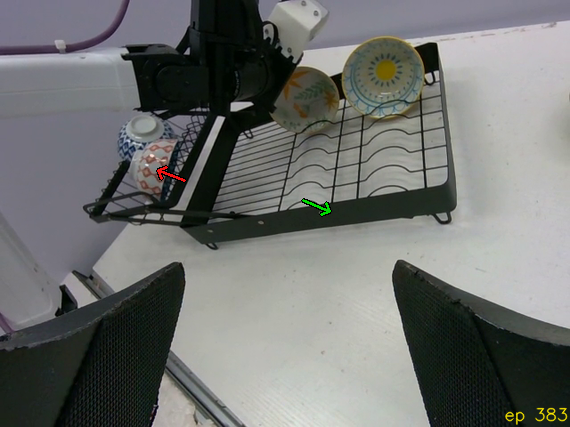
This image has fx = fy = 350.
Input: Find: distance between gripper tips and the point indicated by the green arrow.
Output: It's 29.9 centimeters.
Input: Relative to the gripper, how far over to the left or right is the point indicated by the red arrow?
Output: Approximately 19.3 centimeters to the left.
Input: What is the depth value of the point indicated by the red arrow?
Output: I'd say 51.0 centimeters.
